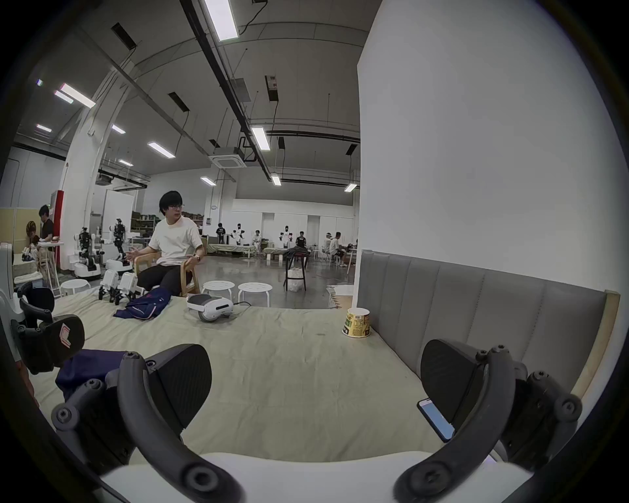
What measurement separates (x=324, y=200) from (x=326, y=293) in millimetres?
5517

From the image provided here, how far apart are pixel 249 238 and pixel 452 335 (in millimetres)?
7794

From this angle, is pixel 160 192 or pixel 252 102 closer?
pixel 252 102

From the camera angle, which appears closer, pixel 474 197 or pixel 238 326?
pixel 474 197

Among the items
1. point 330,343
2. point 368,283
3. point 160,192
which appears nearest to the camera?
point 330,343

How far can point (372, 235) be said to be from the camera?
1187 mm

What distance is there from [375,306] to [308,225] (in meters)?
7.037

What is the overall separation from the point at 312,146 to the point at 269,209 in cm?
322.8

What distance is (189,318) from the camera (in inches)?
29.18

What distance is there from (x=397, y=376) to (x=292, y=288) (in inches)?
111.39

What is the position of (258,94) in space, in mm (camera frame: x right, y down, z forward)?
(-1667, -4750, 4112)

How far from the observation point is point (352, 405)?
36.5 cm

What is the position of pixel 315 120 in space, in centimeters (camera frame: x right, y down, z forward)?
(2.6, -415.6, 493.4)

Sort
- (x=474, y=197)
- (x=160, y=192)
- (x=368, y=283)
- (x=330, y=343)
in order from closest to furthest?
(x=474, y=197), (x=330, y=343), (x=368, y=283), (x=160, y=192)

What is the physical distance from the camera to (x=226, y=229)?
737.2cm

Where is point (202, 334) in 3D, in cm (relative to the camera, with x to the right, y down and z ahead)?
(-46.0, 33.8, 63.3)

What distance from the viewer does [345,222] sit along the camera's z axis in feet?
25.045

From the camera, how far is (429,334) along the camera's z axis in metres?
0.449

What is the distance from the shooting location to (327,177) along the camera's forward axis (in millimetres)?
8075

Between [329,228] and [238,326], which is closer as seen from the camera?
[238,326]

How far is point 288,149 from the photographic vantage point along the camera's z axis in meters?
7.238

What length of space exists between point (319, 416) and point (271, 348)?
1.120ft

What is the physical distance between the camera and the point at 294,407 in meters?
0.355
